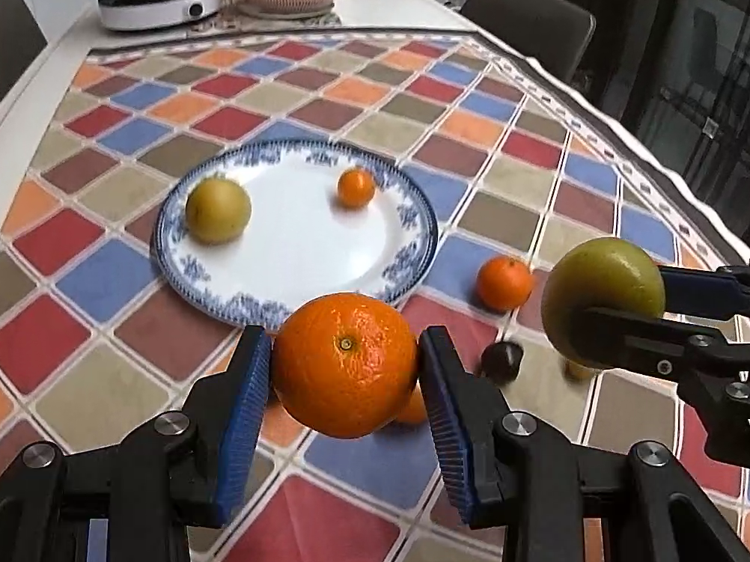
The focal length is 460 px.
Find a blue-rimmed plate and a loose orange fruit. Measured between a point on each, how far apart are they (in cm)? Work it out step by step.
Blue-rimmed plate: pixel (410, 266), depth ≈ 32.1 cm
Loose orange fruit: pixel (505, 283), depth ≈ 29.4 cm
Difference across the image ≈ 6.2 cm
Depth difference = 32.1 − 29.4 = 2.7 cm
Straight-line distance = √(difference across the image² + depth difference²) = √(6.2² + 2.7²) = 6.8 cm
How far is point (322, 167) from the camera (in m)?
0.417
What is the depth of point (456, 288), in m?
0.324
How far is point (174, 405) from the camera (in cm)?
23.9
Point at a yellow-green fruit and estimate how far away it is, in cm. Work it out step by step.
Location: (218, 209)
Edges: (218, 173), (218, 246)
Size in the image = 246 − 173 = 73 px
Physical size ≈ 5.3 cm
Depth = focal length × physical size / size in the image = 460 × 5.3 / 73 = 33.4 cm
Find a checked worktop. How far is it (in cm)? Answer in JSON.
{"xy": [110, 386], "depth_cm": 24.2}
